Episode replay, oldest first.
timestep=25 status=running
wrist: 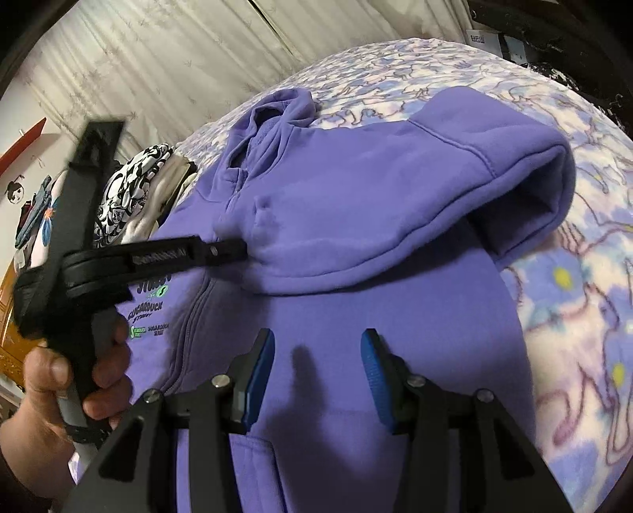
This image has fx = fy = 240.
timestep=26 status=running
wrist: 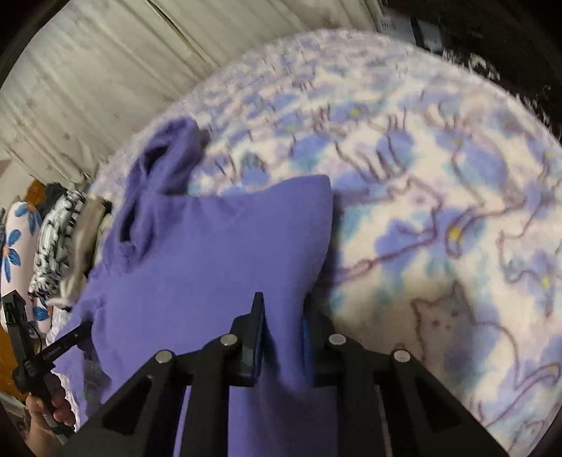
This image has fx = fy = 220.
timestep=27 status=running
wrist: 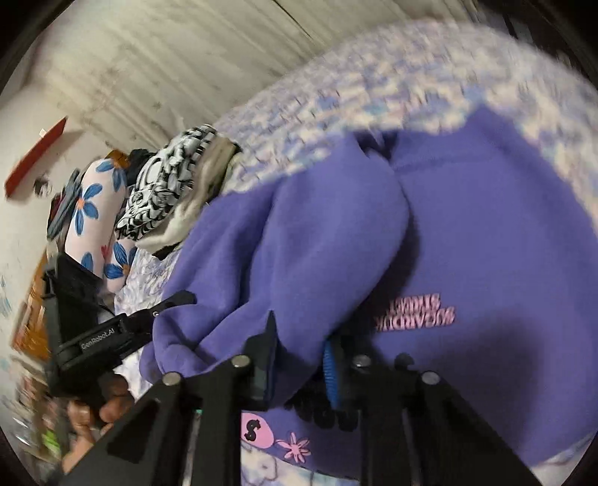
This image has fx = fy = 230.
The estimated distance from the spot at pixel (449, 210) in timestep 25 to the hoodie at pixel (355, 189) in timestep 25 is 7.6 centimeters.
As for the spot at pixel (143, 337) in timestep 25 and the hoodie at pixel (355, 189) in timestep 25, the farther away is the spot at pixel (143, 337) in timestep 25.
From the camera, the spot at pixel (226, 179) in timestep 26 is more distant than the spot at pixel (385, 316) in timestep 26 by 13.1 centimeters.
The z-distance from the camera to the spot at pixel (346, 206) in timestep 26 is 16.0 centimeters.
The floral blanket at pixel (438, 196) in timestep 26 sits 12.7 centimeters from the camera.
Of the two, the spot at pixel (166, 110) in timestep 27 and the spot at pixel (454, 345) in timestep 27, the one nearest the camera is the spot at pixel (454, 345) in timestep 27.
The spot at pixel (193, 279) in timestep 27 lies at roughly 21.7 centimeters from the camera.
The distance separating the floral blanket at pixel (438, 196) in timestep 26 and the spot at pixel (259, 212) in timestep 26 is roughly 14.0 centimeters.
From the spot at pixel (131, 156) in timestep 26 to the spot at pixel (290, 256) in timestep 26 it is 77.3 centimeters.
